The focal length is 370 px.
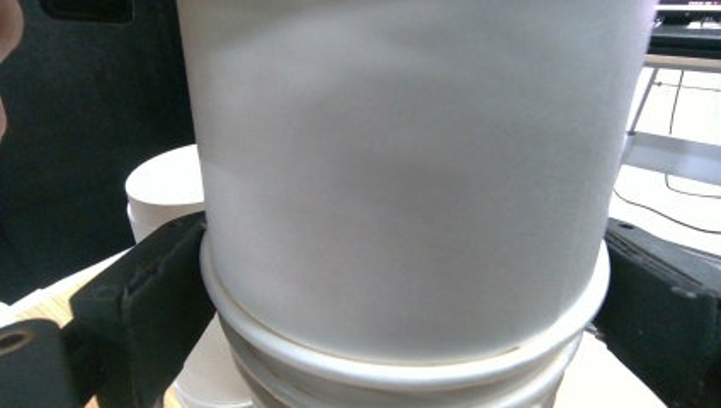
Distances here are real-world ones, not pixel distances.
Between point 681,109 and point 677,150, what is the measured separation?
229mm

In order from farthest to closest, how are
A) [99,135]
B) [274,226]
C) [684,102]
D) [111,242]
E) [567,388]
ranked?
[684,102] → [111,242] → [99,135] → [567,388] → [274,226]

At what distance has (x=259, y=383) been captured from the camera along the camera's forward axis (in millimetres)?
67

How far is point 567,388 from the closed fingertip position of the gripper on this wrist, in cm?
30.6

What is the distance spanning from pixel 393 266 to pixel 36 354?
0.172 ft

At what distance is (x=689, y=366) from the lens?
6.3cm

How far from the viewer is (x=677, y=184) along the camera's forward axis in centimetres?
179.6

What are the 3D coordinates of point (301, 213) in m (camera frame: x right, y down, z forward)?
(-0.008, 0.001, 0.049)

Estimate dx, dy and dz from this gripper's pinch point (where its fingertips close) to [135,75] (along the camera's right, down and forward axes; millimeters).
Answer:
(-647, -370, 931)

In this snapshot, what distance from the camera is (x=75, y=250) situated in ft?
3.504

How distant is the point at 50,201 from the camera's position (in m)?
0.990

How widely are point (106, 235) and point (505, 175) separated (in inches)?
52.44

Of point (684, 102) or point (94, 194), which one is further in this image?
point (684, 102)

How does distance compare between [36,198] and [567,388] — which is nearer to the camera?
[567,388]

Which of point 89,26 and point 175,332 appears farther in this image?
point 89,26

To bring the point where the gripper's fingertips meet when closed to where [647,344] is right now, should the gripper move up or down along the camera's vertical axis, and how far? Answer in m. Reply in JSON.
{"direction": "down", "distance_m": 0.020}

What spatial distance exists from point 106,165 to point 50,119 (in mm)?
174

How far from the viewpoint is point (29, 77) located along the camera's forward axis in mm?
876

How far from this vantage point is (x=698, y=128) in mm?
1437

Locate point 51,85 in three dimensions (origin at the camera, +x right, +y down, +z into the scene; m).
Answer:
(-0.765, -0.293, 0.912)

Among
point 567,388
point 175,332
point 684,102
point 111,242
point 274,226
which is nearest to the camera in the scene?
point 274,226

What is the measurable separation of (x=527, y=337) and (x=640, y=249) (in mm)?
36

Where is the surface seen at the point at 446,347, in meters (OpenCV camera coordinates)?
(0.013, 0.021, 0.055)

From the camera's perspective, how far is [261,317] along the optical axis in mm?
61

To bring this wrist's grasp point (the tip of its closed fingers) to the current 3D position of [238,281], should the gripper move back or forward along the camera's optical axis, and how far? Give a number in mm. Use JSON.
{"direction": "back", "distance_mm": 51}

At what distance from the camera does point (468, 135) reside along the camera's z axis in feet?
0.142

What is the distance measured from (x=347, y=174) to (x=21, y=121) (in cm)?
119.7
